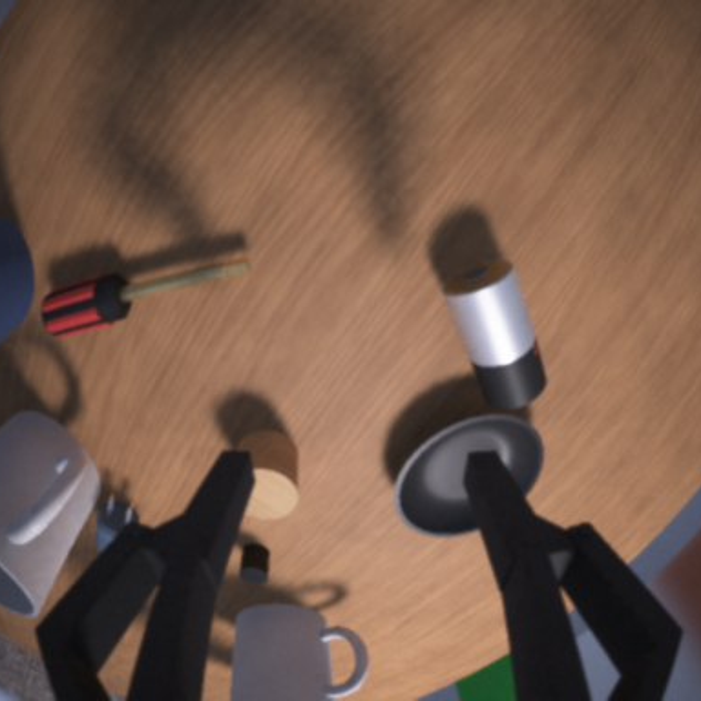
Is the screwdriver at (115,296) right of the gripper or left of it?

Left.

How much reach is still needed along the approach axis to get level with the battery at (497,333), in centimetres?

4.6 cm.

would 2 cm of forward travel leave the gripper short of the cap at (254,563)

Yes.

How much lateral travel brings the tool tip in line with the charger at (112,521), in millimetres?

Left 150 mm.

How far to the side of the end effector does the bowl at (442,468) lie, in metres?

Right 0.048 m.

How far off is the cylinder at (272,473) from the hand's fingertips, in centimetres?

6.2 cm.

